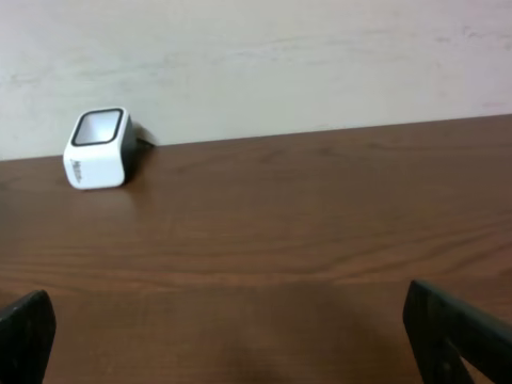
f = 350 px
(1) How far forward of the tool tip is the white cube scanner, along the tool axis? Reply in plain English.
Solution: About 378 millimetres, forward only.
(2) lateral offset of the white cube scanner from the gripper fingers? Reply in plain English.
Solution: 172 millimetres left, roughly.
